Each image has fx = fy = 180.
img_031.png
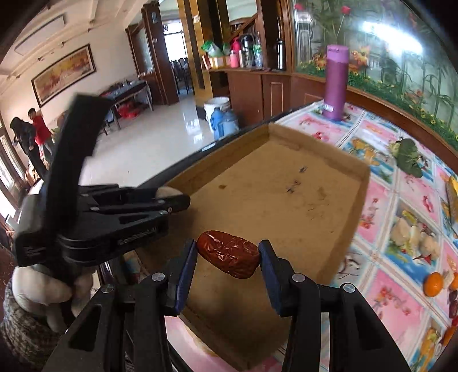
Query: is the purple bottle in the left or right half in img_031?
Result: Right.
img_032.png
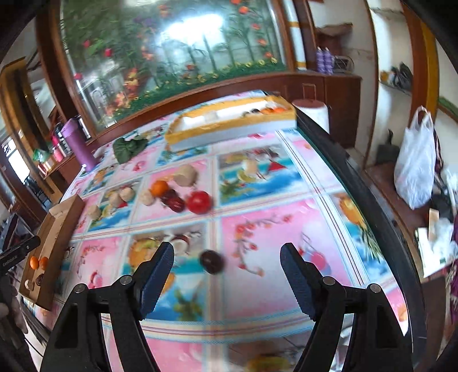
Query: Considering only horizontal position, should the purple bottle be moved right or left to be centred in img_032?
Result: Right.
